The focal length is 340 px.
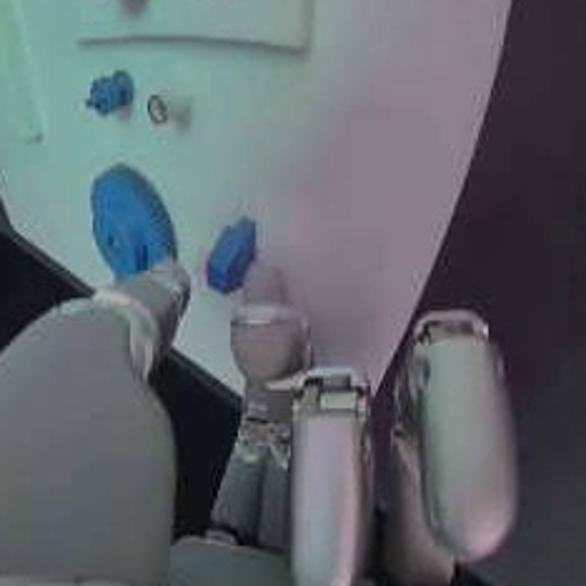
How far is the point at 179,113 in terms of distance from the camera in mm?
129

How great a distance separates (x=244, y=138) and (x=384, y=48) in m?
0.058

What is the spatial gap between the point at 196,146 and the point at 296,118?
0.157 feet

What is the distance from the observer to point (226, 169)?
0.441ft

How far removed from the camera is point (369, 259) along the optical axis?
125 mm

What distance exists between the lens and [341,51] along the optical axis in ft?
0.301

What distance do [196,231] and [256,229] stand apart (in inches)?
1.42

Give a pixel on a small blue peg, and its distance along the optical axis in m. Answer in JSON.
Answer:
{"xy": [231, 254], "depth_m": 0.131}

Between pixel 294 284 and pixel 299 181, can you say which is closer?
pixel 299 181

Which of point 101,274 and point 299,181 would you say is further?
point 101,274

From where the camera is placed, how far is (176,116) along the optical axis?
0.130 metres

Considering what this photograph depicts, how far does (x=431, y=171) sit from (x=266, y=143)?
0.186ft

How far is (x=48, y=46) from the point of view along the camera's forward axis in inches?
5.19

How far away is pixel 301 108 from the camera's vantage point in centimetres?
10.8

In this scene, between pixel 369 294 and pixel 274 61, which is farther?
pixel 369 294

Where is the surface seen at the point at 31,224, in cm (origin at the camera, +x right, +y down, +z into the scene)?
(-24.2, -6.1, 25.5)

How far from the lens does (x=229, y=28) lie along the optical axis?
9.6cm

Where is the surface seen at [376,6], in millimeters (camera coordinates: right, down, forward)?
(26, -61, 81)
